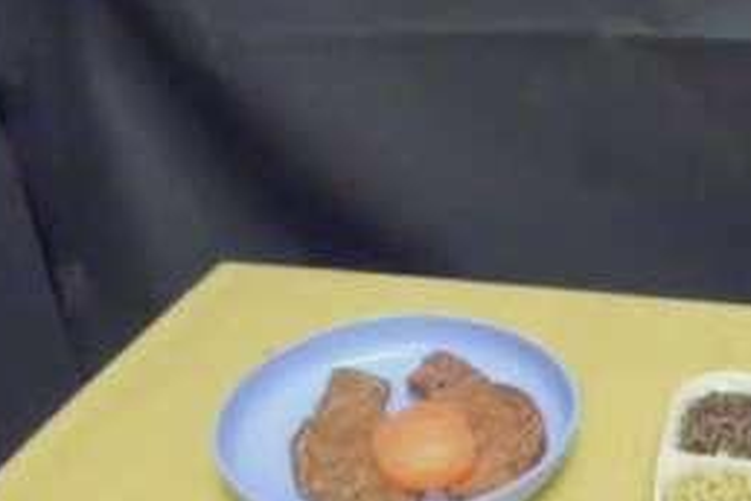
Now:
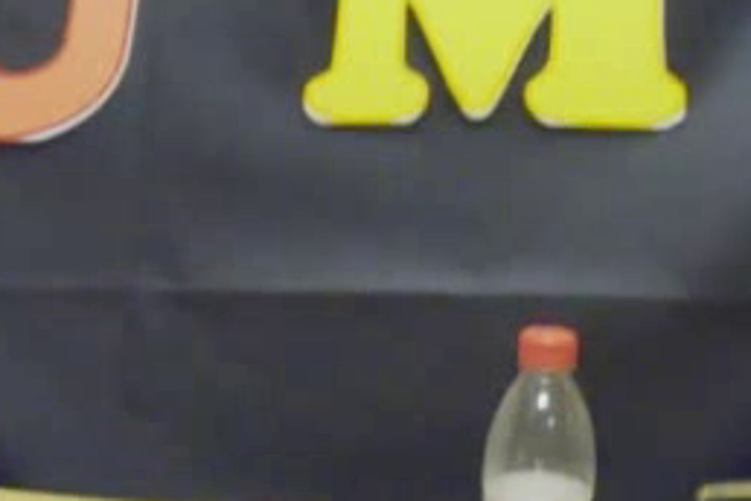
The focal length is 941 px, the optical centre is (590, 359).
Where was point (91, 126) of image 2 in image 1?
out of view
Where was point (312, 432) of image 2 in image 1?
out of view
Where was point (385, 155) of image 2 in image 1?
out of view
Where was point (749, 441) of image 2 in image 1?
out of view
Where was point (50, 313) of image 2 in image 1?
[505, 70]
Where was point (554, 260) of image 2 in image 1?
out of view
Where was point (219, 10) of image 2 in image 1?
out of view
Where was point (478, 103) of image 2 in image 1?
out of view
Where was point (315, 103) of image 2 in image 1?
out of view
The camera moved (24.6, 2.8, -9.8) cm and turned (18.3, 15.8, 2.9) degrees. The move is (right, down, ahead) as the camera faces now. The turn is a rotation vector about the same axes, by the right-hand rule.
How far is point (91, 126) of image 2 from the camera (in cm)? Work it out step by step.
Match in image 1: out of view, so can't triangulate
Estimated depth ≈ 76.8 cm
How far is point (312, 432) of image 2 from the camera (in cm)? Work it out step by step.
Match in image 1: out of view, so can't triangulate
Estimated depth ≈ 85.5 cm
